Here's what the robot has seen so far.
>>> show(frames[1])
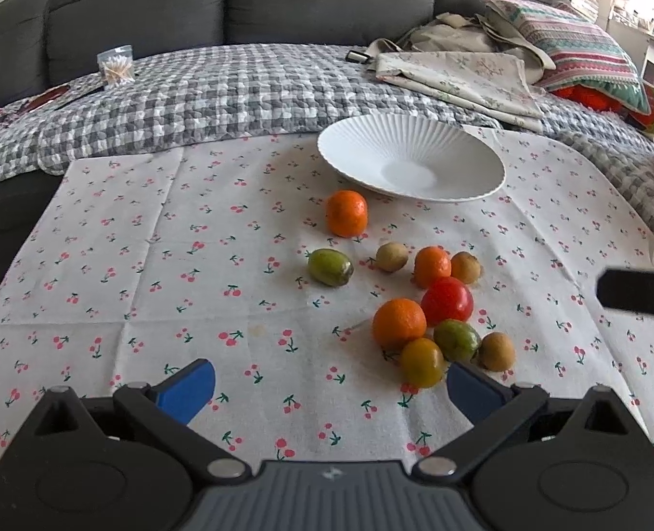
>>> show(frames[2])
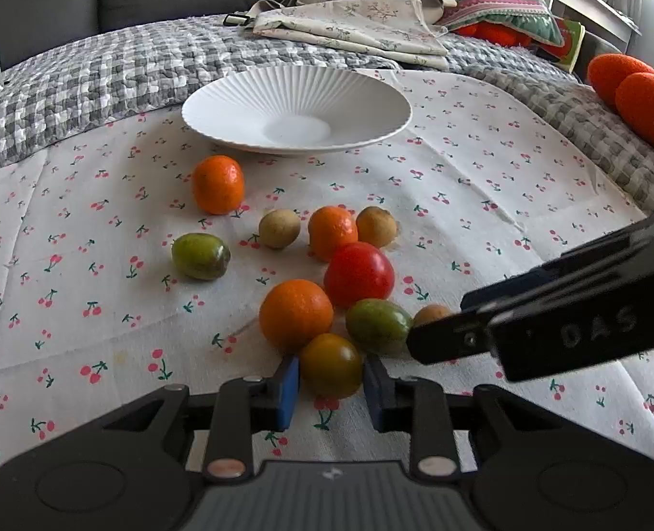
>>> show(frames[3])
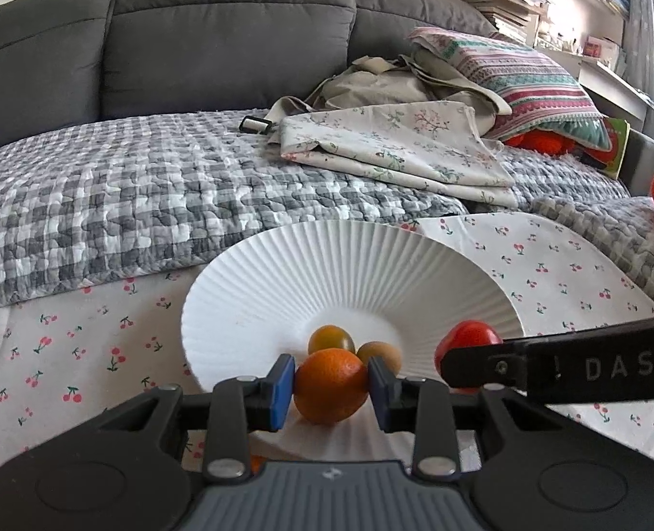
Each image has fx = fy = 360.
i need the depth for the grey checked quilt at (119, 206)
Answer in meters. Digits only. 0.285
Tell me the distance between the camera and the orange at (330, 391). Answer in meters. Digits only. 0.138
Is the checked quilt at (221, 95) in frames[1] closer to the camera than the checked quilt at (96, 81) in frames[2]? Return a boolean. false
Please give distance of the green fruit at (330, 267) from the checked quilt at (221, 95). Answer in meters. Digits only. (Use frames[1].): 0.351
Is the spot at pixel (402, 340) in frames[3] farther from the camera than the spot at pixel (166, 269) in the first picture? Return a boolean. false
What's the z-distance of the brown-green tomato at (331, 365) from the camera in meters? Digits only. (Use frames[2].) 0.153
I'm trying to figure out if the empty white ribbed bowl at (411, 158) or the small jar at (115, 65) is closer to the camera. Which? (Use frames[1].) empty white ribbed bowl
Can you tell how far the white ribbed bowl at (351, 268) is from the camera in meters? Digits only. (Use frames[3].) 0.283
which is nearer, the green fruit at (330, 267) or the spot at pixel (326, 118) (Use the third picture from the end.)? green fruit at (330, 267)
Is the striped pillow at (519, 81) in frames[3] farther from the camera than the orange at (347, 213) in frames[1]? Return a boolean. true
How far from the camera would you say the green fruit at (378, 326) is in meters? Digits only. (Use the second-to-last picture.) 0.170
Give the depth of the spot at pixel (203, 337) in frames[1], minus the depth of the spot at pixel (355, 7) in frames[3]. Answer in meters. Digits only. -0.484
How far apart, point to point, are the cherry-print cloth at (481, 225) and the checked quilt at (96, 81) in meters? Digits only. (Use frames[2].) 0.460
